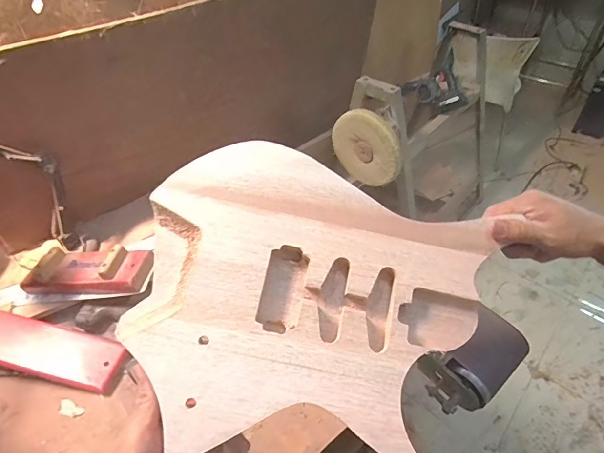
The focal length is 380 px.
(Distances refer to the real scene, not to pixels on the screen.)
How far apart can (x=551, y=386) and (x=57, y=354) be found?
1543 mm

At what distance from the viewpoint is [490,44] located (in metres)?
1.807

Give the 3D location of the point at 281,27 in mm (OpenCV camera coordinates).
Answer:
(-60, -595, 1150)

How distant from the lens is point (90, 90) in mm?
899

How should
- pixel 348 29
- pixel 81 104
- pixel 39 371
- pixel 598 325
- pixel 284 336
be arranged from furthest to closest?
pixel 598 325
pixel 348 29
pixel 81 104
pixel 39 371
pixel 284 336

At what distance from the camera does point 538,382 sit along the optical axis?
4.482 feet

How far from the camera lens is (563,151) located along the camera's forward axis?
7.406ft

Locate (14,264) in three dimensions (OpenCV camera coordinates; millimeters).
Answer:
(-736, 98, 1041)

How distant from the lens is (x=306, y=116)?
145.7cm

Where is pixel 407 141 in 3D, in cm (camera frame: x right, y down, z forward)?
(38.5, -31.0, 136.8)

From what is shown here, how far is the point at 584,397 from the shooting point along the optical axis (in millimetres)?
1315

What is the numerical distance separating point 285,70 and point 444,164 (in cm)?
110.7

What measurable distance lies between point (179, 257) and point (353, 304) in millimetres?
180

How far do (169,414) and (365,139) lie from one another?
3.305 ft

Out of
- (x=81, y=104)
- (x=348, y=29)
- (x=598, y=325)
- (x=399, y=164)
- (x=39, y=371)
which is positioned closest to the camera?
(x=39, y=371)

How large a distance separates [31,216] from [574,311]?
6.427 ft

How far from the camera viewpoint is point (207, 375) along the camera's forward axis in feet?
1.128

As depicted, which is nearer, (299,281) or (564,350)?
(299,281)

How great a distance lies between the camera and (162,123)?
1.020 meters

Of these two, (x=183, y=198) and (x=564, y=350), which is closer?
(x=183, y=198)

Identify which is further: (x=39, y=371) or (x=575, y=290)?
(x=575, y=290)

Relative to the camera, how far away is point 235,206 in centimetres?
39.0

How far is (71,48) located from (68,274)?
491 mm
